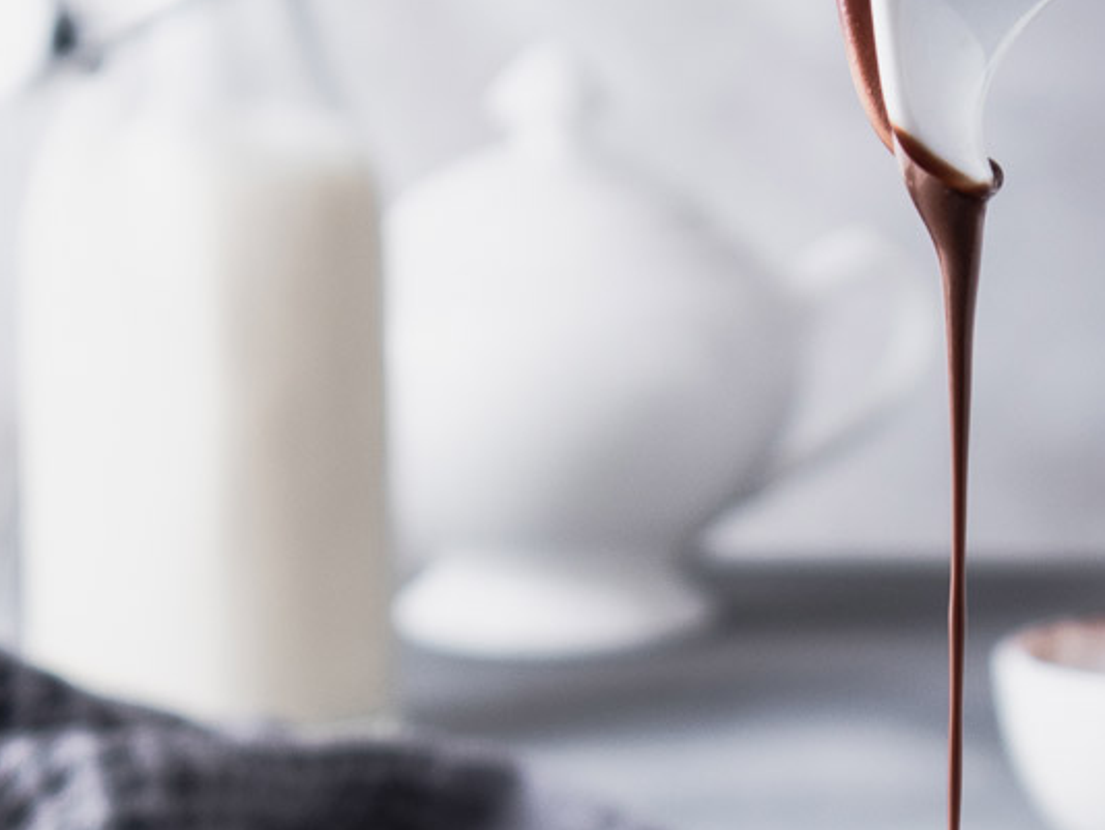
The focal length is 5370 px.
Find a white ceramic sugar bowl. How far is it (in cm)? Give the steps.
Position in the image: (601, 377)
Endpoints: (427, 644), (706, 216)
Size in the image = sqrt((706 - 427)^2 + (644 - 216)^2) = 511 px
True size: about 12.2 cm
Distance = focal length * true size / size in the image = 5370 * 12.2 / 511 = 128.2 cm
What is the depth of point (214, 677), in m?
1.18
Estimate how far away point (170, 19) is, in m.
1.16
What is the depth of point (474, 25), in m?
1.45
